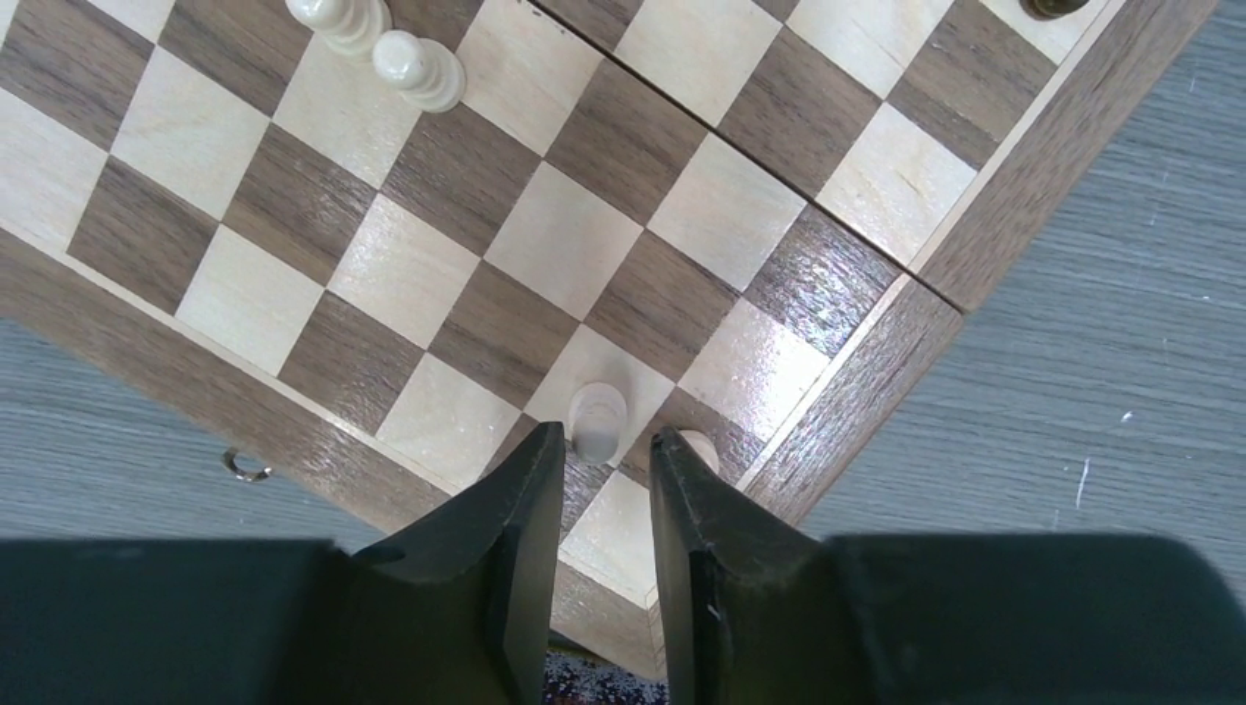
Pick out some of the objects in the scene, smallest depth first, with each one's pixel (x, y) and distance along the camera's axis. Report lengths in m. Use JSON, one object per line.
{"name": "white chess piece", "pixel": [425, 72], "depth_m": 0.130}
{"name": "wooden chessboard", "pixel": [760, 223], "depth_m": 0.162}
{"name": "white chess piece", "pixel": [597, 414], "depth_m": 0.165}

